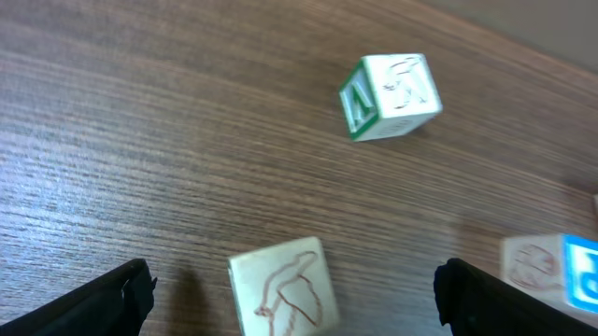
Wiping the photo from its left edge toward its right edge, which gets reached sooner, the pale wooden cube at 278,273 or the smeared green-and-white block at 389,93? The pale wooden cube.
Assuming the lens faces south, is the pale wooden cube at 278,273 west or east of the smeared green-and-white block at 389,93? East.
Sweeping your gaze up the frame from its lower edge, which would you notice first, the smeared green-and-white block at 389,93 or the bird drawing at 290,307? The bird drawing.
